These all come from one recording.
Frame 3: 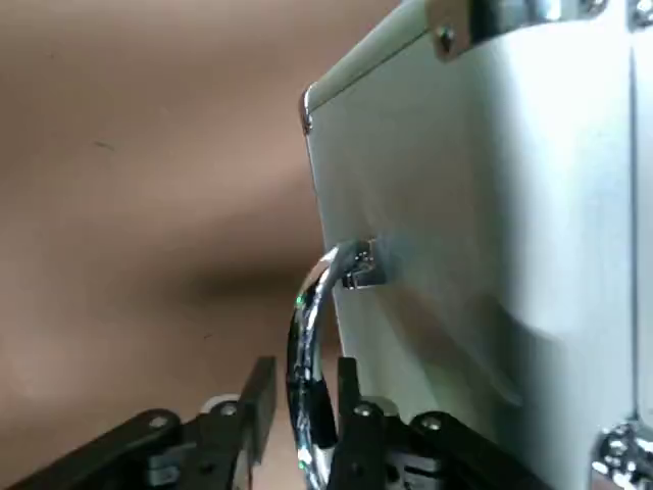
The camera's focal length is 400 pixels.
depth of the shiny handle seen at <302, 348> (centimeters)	15
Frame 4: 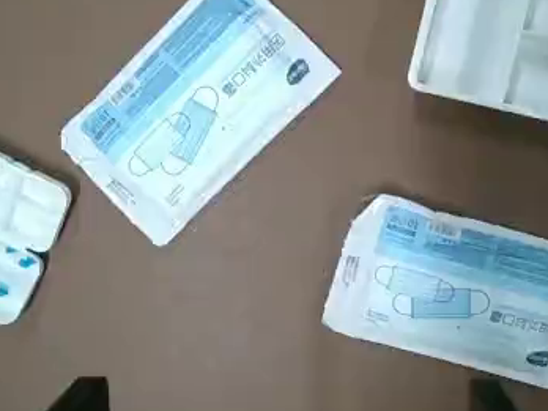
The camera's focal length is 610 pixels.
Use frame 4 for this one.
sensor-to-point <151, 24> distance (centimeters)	58
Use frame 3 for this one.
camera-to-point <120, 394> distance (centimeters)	41
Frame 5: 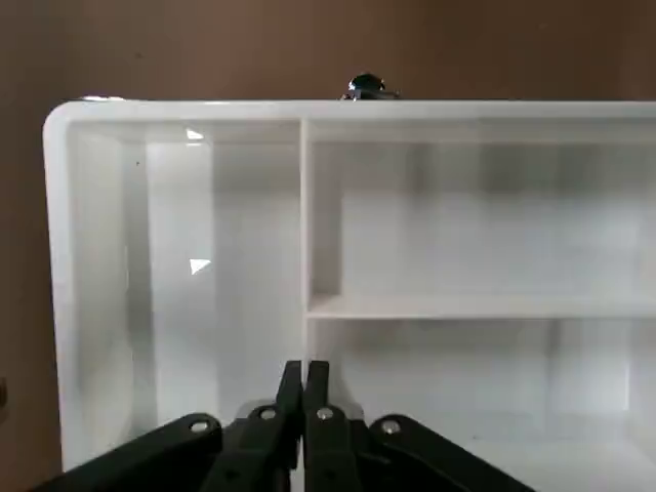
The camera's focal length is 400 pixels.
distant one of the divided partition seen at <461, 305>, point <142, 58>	point <142, 58>
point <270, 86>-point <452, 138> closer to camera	point <452, 138>
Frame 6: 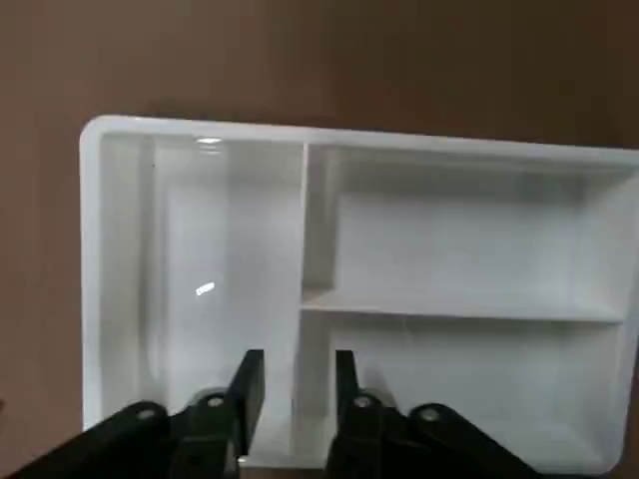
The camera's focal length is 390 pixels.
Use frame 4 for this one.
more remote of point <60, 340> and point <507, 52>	point <60, 340>
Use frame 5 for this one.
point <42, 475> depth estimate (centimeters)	28
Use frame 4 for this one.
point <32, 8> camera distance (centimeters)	60
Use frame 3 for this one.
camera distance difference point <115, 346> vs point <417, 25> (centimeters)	30
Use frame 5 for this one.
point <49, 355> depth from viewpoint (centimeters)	27
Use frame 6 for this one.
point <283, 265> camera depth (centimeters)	19
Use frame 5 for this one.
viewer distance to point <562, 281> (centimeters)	17
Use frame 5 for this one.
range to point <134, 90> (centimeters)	26
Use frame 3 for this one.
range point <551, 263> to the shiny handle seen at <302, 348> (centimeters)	9
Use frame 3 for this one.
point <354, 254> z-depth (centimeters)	16
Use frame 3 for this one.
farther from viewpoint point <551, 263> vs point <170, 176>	point <170, 176>
